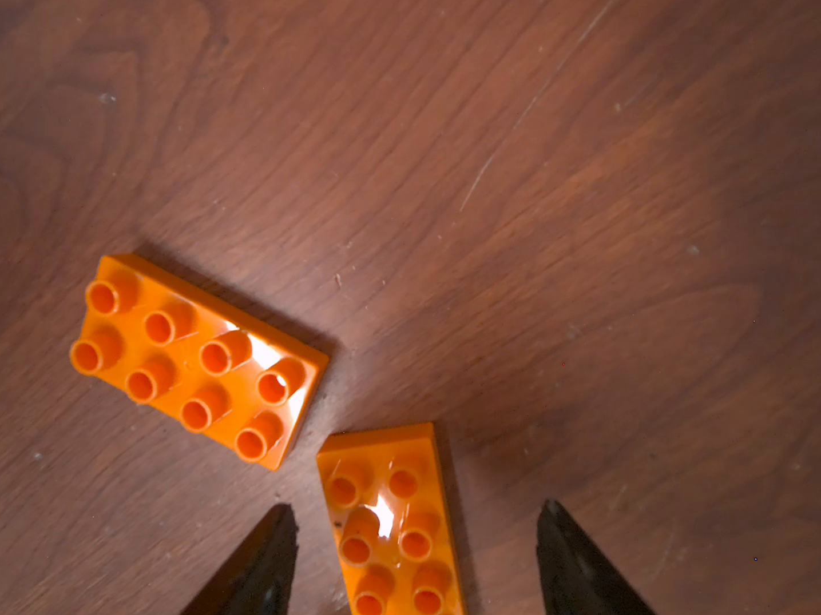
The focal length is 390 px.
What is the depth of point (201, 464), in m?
0.121
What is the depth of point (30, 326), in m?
0.119
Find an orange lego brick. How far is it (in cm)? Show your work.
Position in the image: (202, 363)
Edges: (86, 303), (302, 417)
Size in the image = √((302 - 86)² + (417 - 303)²) = 244 px
Actual size ≈ 6.2 cm
Distance from the camera = focal length · actual size / size in the image = 390 · 6.2 / 244 = 9.9 cm
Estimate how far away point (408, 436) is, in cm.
10.5
